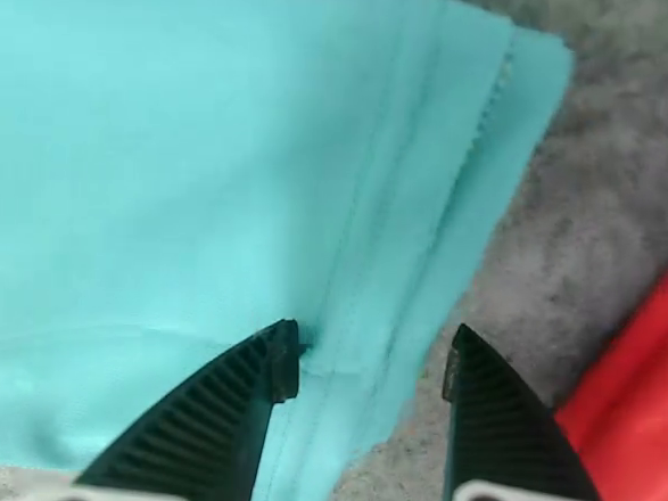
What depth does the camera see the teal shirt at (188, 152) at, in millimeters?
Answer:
123
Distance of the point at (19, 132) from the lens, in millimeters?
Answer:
121
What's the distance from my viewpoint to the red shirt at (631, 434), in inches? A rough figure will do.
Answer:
6
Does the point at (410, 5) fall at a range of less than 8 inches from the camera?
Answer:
Yes.
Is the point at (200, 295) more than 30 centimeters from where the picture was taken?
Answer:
No.
